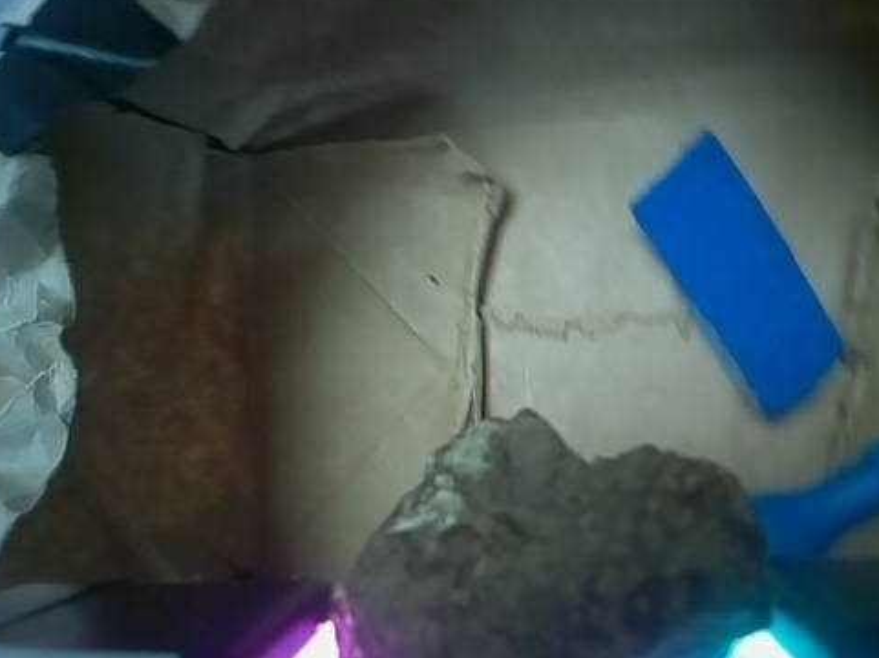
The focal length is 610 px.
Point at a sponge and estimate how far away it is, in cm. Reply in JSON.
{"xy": [761, 313], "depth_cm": 15.0}
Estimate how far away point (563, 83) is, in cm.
17.8
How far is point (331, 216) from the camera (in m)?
0.199
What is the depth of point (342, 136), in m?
0.195
